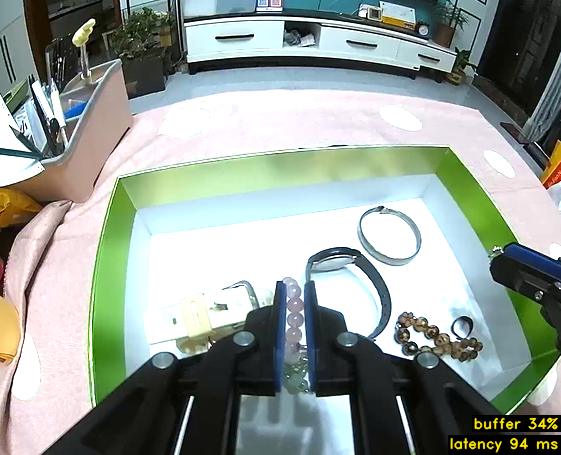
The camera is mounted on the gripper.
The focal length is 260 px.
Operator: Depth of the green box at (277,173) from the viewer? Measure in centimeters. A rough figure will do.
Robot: about 18 centimetres
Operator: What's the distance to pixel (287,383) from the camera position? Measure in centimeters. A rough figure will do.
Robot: about 15 centimetres
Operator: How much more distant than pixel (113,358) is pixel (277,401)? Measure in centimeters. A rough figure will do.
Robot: about 4 centimetres
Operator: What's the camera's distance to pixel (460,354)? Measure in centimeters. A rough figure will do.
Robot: about 15 centimetres
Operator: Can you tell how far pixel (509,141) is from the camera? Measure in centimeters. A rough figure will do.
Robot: about 127 centimetres
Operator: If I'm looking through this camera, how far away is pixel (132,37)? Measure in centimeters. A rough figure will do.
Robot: about 112 centimetres
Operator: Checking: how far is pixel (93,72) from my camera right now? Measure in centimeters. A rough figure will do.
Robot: about 24 centimetres
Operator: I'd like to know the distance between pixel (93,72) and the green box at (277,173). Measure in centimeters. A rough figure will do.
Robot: about 31 centimetres
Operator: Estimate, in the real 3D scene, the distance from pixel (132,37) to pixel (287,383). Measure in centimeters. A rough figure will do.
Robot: about 188 centimetres
